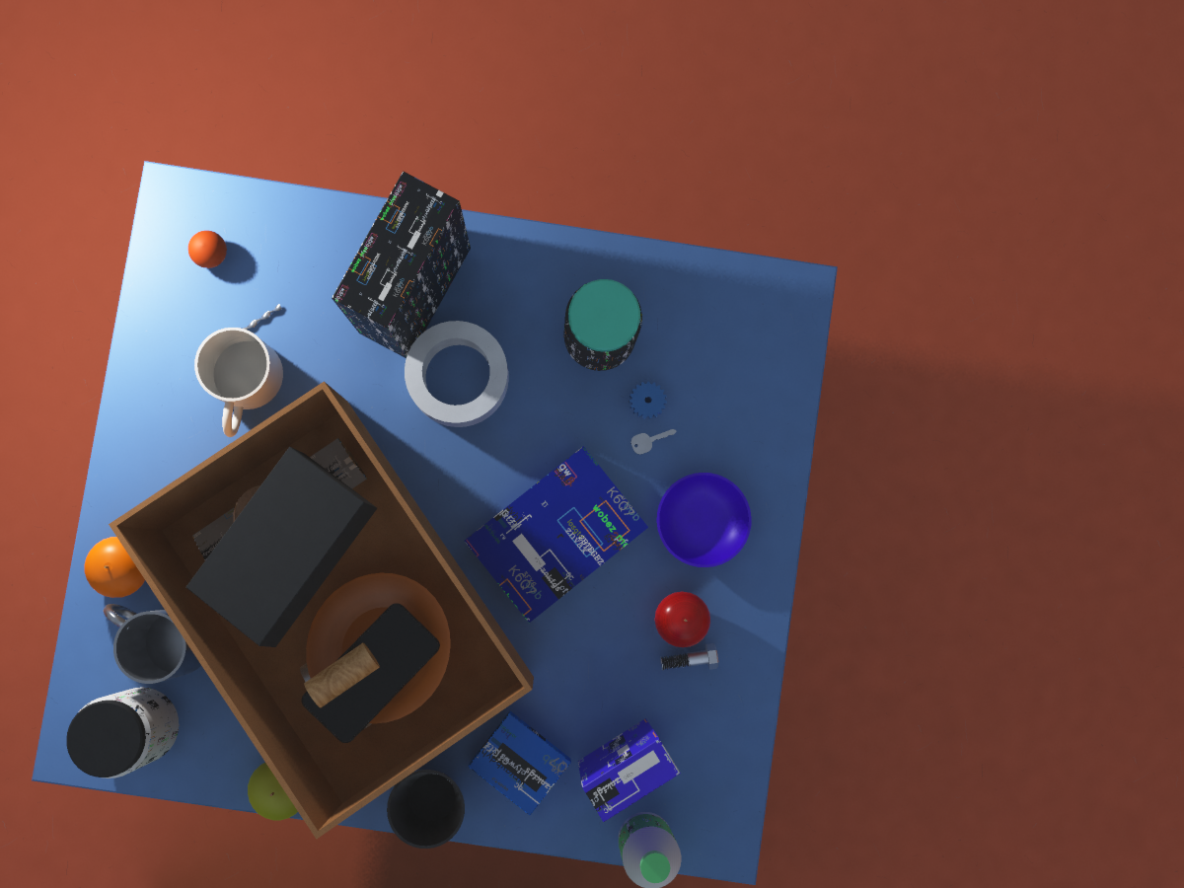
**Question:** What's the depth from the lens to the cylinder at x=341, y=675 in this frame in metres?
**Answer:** approximately 1.43 meters

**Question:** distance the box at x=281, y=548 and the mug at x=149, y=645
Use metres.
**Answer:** approximately 0.27 meters

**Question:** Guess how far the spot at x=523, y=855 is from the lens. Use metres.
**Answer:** approximately 2.20 meters

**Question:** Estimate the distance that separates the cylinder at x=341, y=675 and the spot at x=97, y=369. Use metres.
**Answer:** approximately 1.04 meters

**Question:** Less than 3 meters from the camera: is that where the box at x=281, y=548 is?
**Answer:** yes

